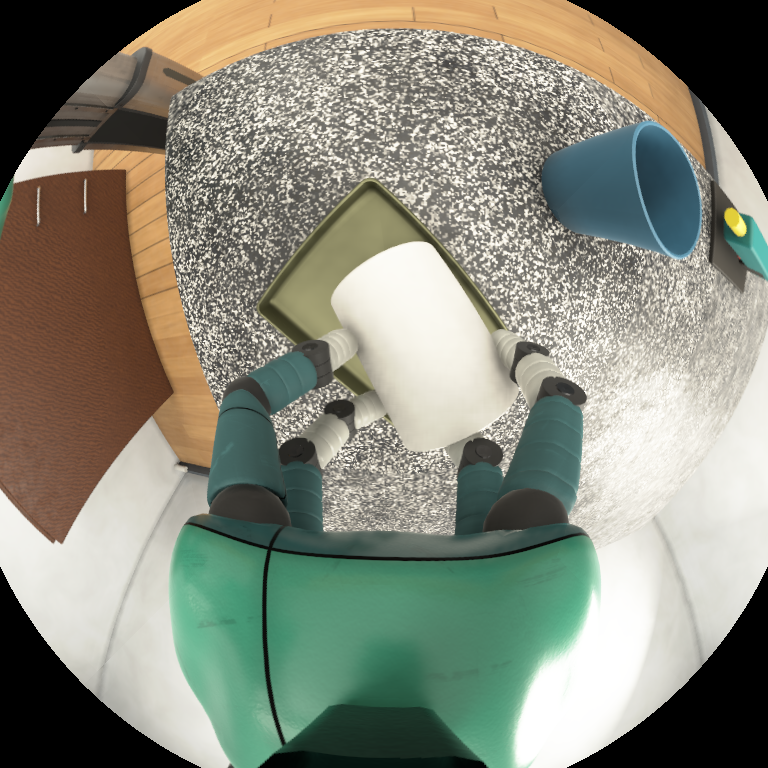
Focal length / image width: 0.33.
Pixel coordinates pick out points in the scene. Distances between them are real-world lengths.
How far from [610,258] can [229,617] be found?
325 mm

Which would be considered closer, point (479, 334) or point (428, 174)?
point (479, 334)

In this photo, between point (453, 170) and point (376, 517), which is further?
point (376, 517)

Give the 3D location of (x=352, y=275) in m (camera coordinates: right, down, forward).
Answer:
(-0.014, -0.049, 0.108)

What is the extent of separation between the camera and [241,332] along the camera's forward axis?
0.746ft

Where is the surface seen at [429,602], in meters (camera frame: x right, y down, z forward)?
(0.005, 0.026, 0.022)

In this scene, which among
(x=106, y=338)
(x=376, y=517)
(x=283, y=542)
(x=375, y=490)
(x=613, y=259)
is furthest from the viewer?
(x=106, y=338)

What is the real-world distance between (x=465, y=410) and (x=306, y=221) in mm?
186

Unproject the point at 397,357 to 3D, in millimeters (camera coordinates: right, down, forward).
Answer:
(6, -11, 109)

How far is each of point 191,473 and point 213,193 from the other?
2.443 meters

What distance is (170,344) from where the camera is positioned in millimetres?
1084

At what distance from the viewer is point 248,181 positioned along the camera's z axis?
14.8 cm

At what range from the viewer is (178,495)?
1529 mm

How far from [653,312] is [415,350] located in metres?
0.338

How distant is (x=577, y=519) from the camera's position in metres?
0.450

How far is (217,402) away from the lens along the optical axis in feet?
0.916

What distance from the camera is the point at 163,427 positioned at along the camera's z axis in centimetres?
147.4

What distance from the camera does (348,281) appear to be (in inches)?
4.33

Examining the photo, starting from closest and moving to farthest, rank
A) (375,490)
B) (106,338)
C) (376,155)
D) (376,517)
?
(376,155) → (375,490) → (376,517) → (106,338)

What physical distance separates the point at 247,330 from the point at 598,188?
0.308 m

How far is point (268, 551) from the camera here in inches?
1.16

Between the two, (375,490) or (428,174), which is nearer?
(428,174)

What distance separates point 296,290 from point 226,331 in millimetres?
95
